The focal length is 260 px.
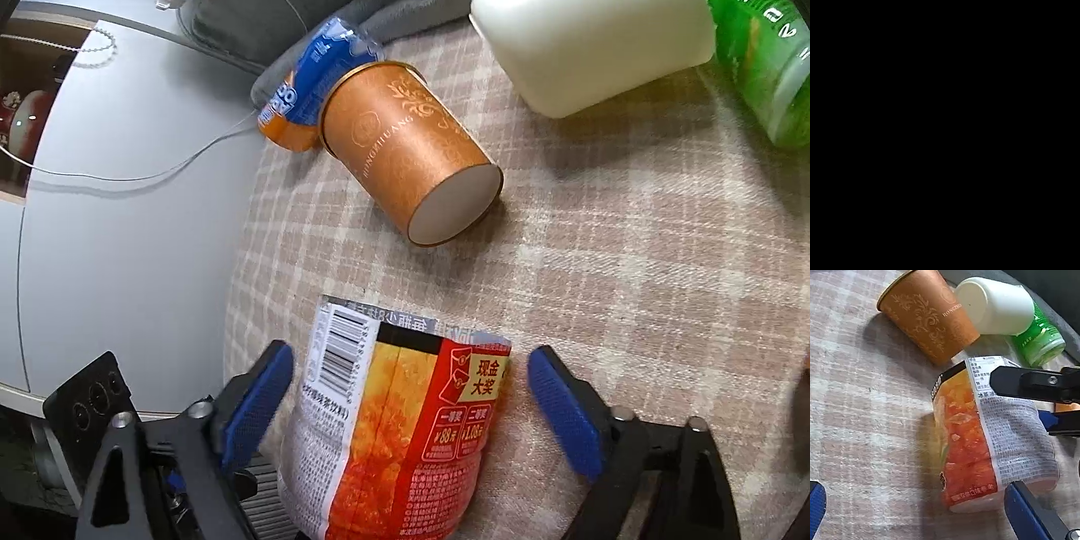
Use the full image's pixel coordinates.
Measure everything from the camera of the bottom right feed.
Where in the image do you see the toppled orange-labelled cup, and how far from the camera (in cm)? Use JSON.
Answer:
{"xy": [987, 433], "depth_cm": 15.5}

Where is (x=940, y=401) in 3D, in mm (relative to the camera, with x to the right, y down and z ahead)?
(-3, -3, 184)

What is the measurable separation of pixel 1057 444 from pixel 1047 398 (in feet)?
0.669

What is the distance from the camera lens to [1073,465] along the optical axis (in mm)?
321

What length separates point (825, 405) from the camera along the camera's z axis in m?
0.169

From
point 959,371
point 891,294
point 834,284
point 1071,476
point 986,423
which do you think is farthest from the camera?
point 1071,476

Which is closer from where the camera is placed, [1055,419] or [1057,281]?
[1055,419]

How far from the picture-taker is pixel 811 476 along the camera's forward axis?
14.2 cm

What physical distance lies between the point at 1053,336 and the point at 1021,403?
208 millimetres

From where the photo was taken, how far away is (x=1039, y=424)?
0.168 m

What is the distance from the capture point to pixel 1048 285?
416mm

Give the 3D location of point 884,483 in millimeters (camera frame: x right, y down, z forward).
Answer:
(-41, 54, 169)

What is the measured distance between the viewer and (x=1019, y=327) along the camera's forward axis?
1.042ft

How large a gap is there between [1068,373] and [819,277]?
0.241 meters

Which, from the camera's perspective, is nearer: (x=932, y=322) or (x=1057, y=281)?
(x=932, y=322)

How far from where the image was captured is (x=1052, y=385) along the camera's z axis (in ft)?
0.445

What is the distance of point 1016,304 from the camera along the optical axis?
288 mm

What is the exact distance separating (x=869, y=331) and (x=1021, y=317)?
187mm
